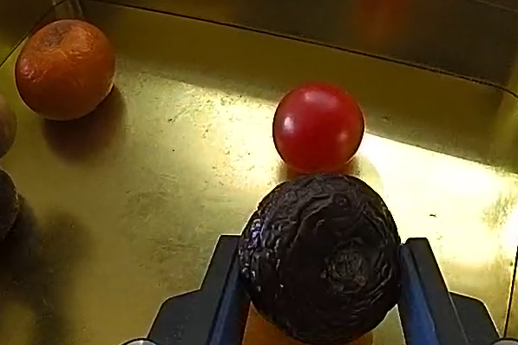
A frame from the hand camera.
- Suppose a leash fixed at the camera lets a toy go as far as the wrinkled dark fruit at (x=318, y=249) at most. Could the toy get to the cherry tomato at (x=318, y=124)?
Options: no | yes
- no
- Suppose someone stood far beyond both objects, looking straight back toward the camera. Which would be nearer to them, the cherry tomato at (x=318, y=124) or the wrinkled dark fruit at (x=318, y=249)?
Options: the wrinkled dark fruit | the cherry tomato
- the cherry tomato
